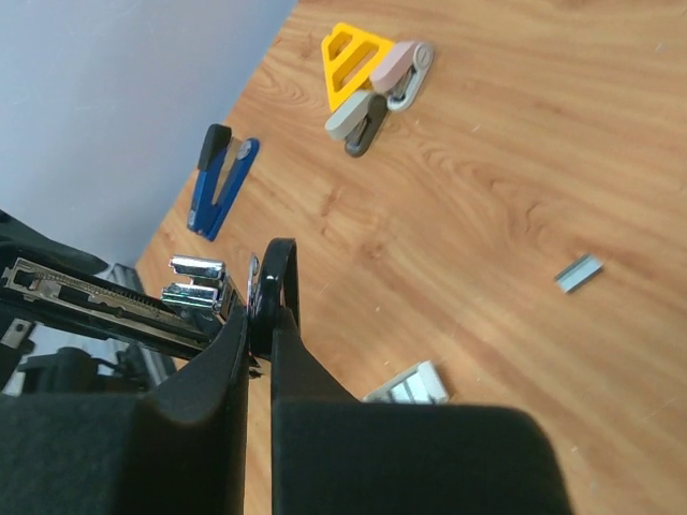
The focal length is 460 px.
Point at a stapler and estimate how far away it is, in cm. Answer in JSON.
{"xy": [217, 187], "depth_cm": 62.0}
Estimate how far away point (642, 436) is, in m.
0.25
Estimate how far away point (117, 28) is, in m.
0.66
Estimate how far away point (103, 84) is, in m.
0.68
